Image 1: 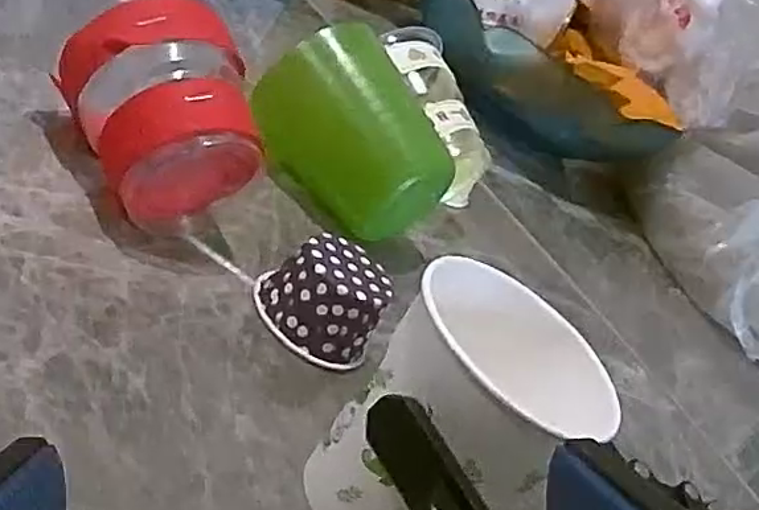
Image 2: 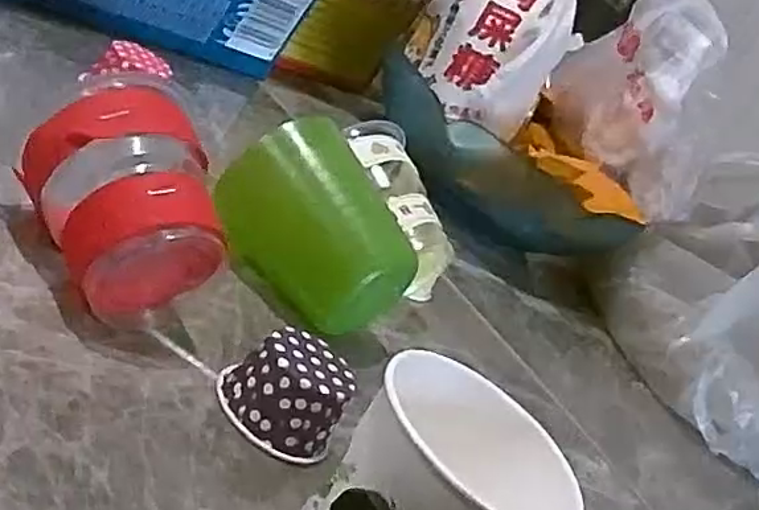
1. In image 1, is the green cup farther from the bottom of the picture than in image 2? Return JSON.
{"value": "yes"}
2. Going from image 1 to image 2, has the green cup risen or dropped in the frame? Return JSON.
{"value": "dropped"}
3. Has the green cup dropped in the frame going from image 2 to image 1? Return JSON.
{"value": "no"}
